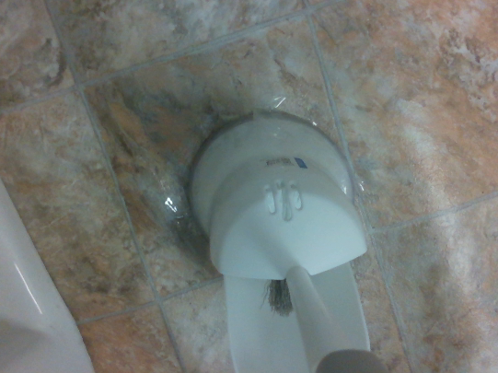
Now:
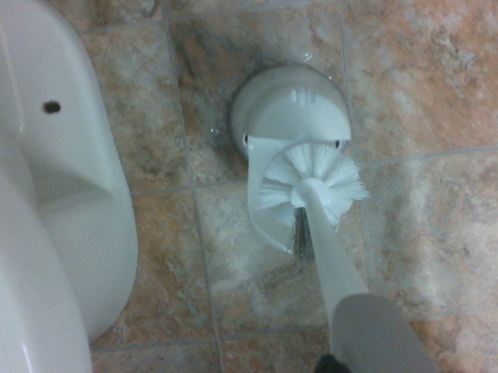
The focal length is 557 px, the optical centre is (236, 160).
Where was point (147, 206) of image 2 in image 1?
[102, 335]
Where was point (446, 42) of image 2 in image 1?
[462, 50]
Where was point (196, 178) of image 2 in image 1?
[161, 288]
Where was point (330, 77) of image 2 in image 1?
[314, 123]
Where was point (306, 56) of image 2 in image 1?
[278, 100]
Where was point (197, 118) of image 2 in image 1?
[147, 207]
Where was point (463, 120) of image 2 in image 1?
out of view
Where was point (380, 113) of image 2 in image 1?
[390, 160]
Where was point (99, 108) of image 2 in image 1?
[10, 220]
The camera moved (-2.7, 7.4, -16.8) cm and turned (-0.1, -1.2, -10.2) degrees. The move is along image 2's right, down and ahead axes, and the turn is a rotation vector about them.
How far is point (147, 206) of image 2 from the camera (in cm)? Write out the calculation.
Same point in image 1: (102, 335)
Lens distortion: small
Corrected for the turn = (102, 335) rotated by (0.1, 1.2, 10.2) degrees = (86, 308)
Disparity in y = 308 - 206 = 102 px
Pixels from centre = 308 - 160 = 148 px
Depth = (focal length × move down - pixels from centre × move ahead) / disparity = (557 × 7.4 - 148 × (-16.8)) / 102 = (4121.8 - (-2486.4)) / 102 = 6608.2 / 102 = 64.8 cm
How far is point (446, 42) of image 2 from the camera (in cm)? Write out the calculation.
Same point in image 1: (462, 50)
Lens distortion: small
Corrected for the turn = (462, 50) rotated by (0.1, 1.2, 10.2) degrees = (492, 91)
Disparity in y = 91 - 42 = 49 px
Pixels from centre = 91 - 160 = -69 px
Depth = (focal length × move down - pixels from centre × move ahead) / disparity = (557 × 7.4 - (-69) × (-16.8)) / 49 = (4121.8 - 1159.2) / 49 = 2962.6 / 49 = 60.5 cm
